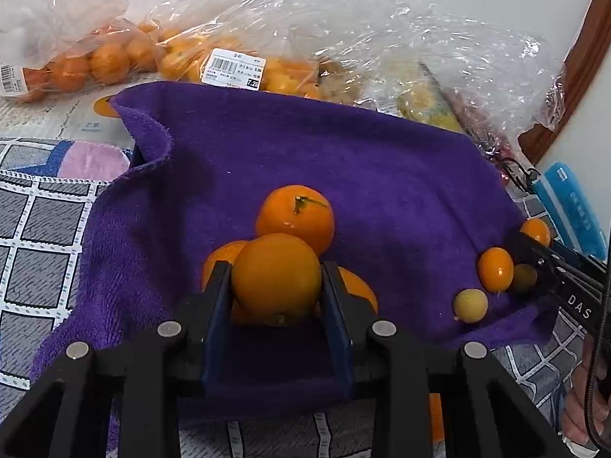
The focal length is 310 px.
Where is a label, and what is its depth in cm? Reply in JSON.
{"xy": [228, 67], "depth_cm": 26.8}
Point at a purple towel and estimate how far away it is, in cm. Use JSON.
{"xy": [416, 197], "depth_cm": 25.4}
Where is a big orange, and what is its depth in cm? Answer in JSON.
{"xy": [298, 211], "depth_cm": 15.8}
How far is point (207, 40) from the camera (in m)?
0.269
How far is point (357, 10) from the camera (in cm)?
28.2
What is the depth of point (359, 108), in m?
0.263
